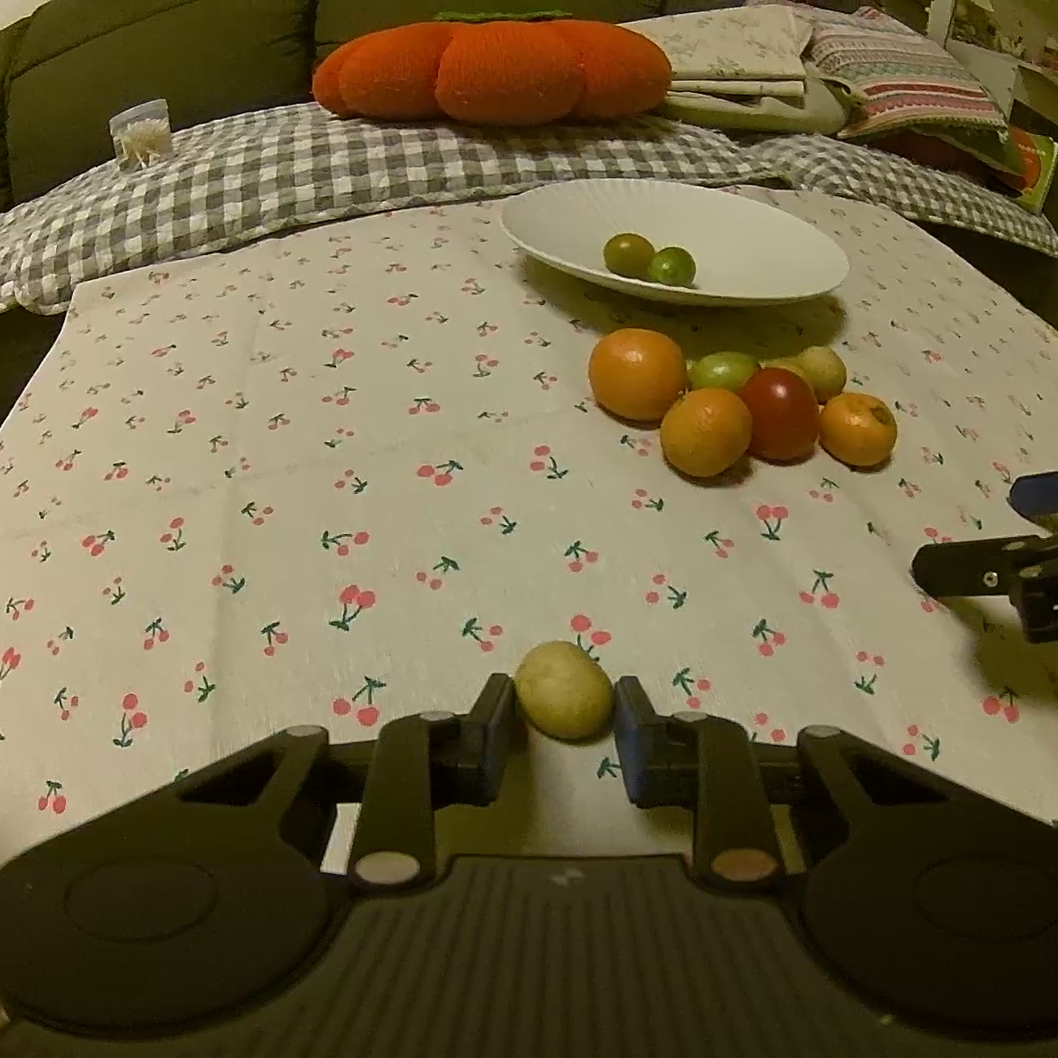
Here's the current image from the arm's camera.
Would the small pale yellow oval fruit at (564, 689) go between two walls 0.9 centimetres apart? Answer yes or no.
no
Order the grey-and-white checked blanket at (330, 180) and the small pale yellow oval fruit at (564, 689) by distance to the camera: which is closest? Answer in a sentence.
Between the grey-and-white checked blanket at (330, 180) and the small pale yellow oval fruit at (564, 689), the one that comes first in depth is the small pale yellow oval fruit.
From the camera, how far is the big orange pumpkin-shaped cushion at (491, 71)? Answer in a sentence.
The big orange pumpkin-shaped cushion at (491, 71) has a depth from the camera of 38.1 centimetres.
